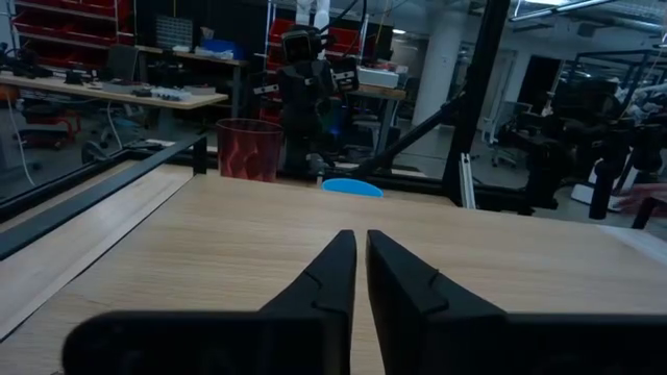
side offset from the fingertips to the red cup at pixel column 248, row 136 = left: 12 cm
range to the plank at pixel column 40, row 269 from gripper tips = 43 cm
the red cup at pixel column 248, row 136 ahead of fingertips along the gripper's axis = 33 cm
